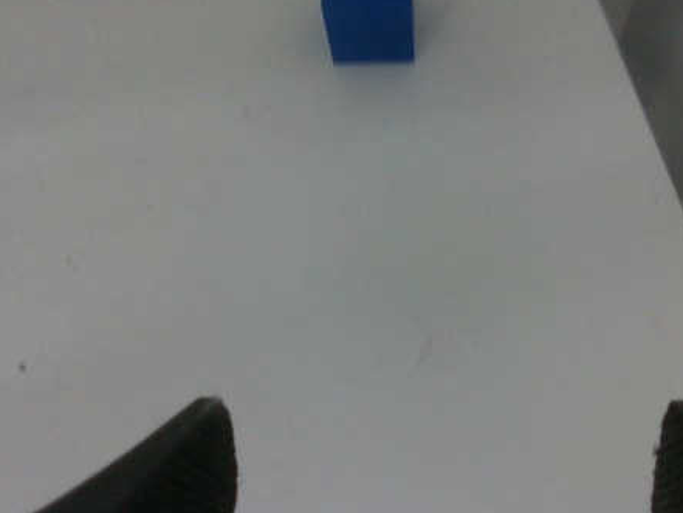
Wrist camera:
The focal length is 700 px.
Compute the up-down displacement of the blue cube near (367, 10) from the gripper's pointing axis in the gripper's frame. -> The gripper's vertical error to the blue cube near (367, 10), expressed in its own frame, is 7.0 cm up.
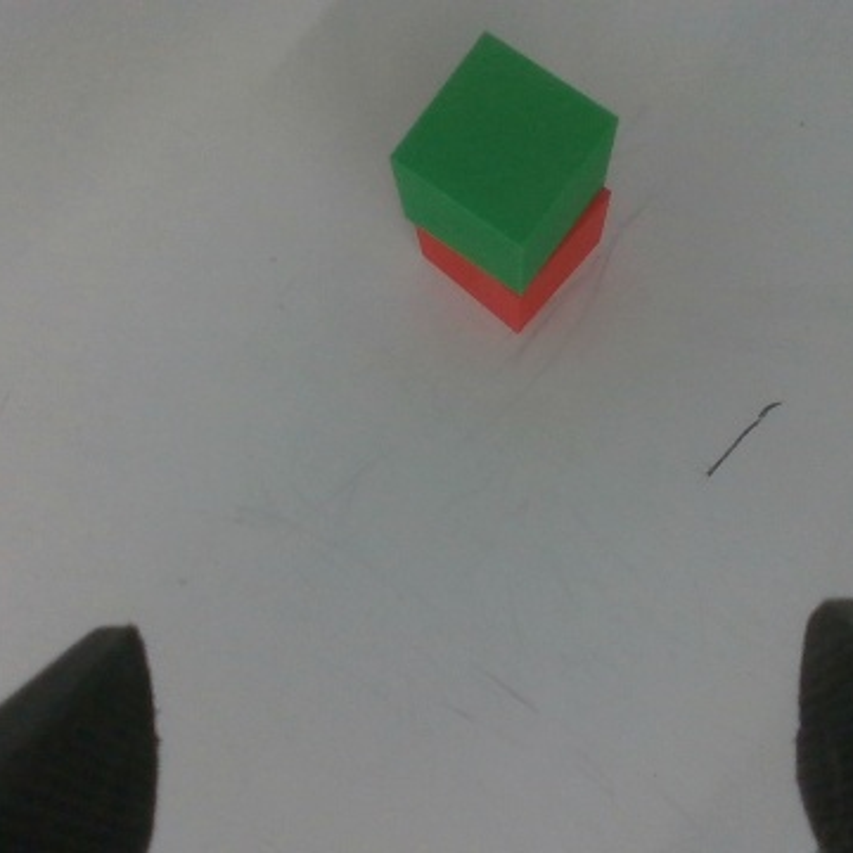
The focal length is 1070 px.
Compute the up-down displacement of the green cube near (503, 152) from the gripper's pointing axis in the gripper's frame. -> The gripper's vertical error to the green cube near (503, 152), expressed in its own frame, is 3.0 cm up.
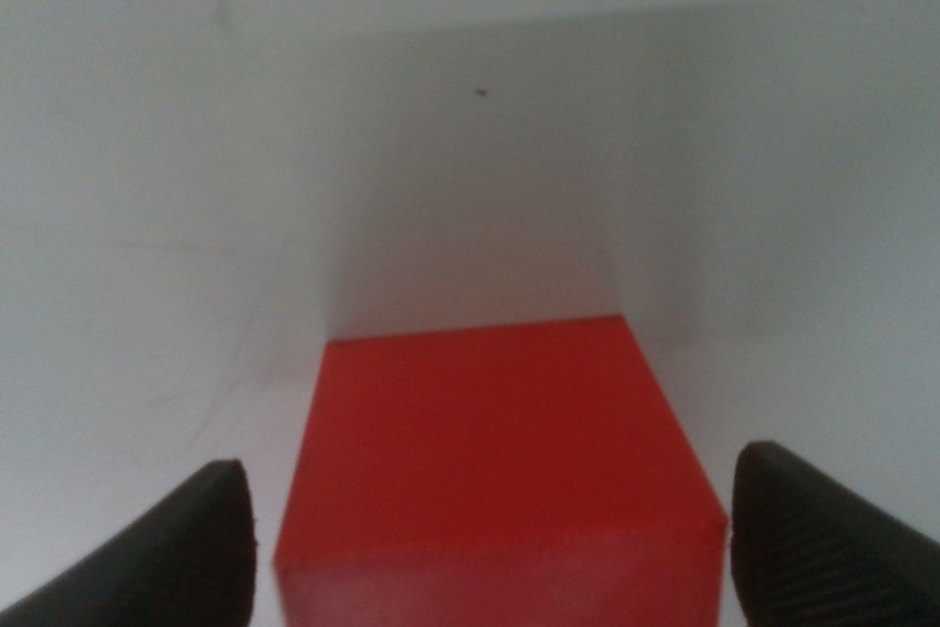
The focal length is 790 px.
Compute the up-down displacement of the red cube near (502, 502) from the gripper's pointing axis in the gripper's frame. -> The gripper's vertical error to the red cube near (502, 502), expressed in its own frame, is 1.6 cm up.
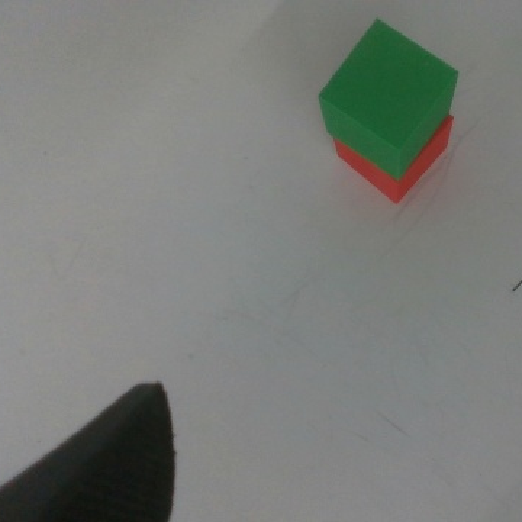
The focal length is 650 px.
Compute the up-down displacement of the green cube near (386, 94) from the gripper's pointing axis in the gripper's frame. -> The gripper's vertical error to the green cube near (386, 94), expressed in its own frame, is 2.9 cm up.
